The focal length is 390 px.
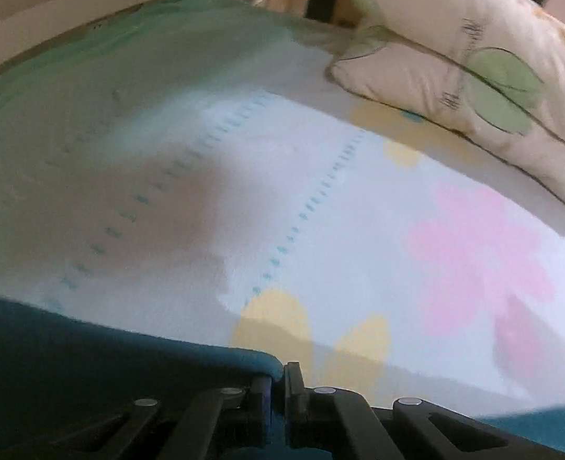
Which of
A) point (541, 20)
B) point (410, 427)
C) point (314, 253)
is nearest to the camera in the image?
point (410, 427)

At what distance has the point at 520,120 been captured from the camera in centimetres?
53.1

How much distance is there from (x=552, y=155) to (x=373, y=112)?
0.314 m

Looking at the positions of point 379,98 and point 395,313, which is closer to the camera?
point 395,313

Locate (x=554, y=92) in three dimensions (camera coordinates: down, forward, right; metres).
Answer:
(-0.226, 0.471, 0.411)

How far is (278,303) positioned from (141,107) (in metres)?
0.330

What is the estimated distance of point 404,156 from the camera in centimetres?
52.9

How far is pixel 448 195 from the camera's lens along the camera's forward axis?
49.2cm

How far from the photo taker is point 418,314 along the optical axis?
34.7cm

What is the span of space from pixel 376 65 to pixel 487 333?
0.440m

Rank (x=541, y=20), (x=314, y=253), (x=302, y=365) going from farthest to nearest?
1. (x=541, y=20)
2. (x=314, y=253)
3. (x=302, y=365)

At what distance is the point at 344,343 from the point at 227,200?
183 millimetres

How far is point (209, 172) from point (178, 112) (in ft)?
0.422

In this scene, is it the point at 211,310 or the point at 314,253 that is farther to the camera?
the point at 314,253

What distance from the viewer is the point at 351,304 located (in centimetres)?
34.0

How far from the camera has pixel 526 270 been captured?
1.409 ft

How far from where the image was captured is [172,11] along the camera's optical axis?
730mm

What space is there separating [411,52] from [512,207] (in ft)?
0.932

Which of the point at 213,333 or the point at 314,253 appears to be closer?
the point at 213,333

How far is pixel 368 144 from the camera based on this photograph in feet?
1.732

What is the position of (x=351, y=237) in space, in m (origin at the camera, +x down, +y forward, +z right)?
(0.007, 0.396, 0.070)

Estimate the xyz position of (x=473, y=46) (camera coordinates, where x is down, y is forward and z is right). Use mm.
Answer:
(-280, 488, 278)

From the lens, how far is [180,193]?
1.273 feet
